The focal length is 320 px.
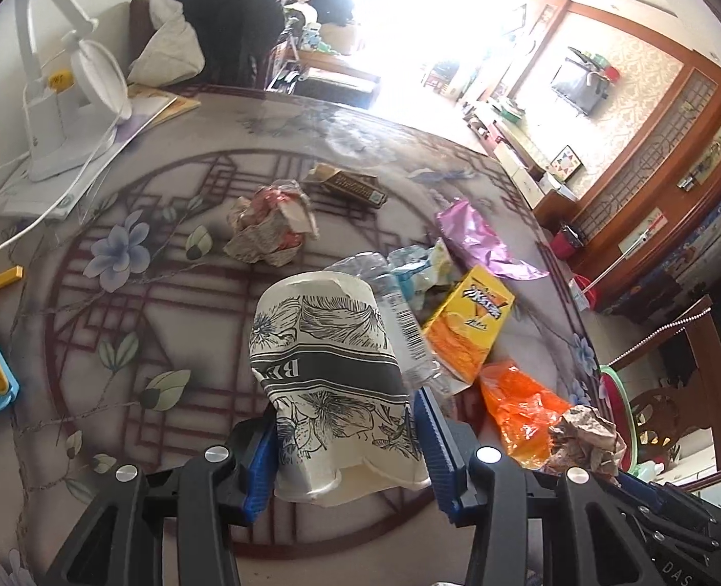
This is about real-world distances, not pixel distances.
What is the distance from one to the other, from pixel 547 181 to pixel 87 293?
2832 mm

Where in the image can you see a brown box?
[347,185]

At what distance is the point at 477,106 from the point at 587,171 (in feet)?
5.661

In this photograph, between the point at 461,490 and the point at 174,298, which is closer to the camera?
the point at 461,490

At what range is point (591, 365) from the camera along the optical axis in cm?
35.3

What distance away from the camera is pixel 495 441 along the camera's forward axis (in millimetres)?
239

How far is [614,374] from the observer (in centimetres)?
49.9

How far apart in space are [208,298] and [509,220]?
47.0 cm

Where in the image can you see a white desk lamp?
(66, 95)

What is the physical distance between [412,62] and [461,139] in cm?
227.6

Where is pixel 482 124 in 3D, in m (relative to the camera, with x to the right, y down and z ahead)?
(1.392, -1.946, 3.041)

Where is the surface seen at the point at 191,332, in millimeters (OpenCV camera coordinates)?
(-125, 27, 209)

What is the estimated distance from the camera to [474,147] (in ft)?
9.486

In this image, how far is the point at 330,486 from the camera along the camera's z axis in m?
0.086

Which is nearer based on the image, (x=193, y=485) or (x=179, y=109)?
(x=193, y=485)

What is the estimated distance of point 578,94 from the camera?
6.578 ft

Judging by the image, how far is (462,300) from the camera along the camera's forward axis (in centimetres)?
26.8

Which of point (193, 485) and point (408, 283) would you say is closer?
point (193, 485)

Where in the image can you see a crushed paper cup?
(328,376)

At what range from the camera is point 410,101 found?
3.138 metres
